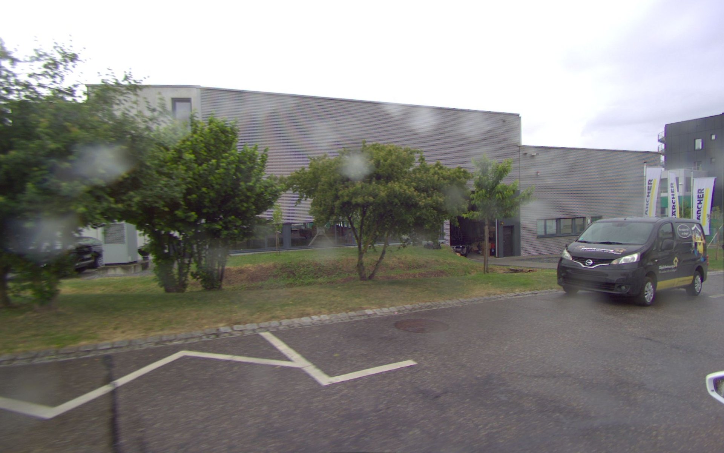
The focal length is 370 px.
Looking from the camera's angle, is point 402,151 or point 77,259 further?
point 402,151

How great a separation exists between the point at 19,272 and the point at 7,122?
2058 mm

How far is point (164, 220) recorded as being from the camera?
24.5 ft

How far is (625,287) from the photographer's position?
7.47m

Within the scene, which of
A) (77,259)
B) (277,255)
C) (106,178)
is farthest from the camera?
(277,255)

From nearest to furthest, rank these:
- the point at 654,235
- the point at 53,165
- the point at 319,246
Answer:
the point at 53,165
the point at 654,235
the point at 319,246

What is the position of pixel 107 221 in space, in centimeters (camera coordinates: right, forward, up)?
(-364, 525, 11)

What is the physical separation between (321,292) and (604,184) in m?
30.3

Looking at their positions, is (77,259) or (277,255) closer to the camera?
(77,259)

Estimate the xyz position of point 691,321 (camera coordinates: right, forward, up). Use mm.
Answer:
(5334, 6071, -1441)

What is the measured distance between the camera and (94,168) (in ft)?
16.5

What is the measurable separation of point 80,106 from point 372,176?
5156 mm

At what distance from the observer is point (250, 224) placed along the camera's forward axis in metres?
9.12

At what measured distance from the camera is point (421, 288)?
8272 millimetres

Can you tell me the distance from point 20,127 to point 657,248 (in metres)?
11.6

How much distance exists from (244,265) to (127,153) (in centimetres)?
926

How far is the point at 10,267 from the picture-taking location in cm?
617

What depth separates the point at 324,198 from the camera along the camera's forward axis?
28.1 feet

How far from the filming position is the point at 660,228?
8.46 meters

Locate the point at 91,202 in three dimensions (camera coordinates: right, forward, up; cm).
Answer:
(-357, 486, 34)

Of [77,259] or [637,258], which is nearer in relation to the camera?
[77,259]

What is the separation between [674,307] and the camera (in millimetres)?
7093

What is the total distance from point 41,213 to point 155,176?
1.91 metres
